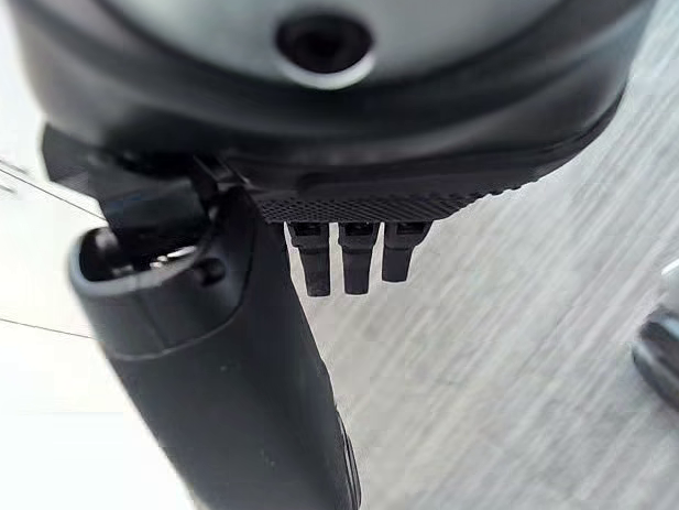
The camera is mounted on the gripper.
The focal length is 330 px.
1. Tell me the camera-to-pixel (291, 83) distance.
It's about 4.7 centimeters away.
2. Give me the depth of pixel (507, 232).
Its depth is about 65.4 centimeters.
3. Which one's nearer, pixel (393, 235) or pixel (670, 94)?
Pixel (393, 235), I think.
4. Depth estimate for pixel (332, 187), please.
I'd estimate 7.0 centimeters.
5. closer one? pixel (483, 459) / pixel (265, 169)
That would be pixel (265, 169).
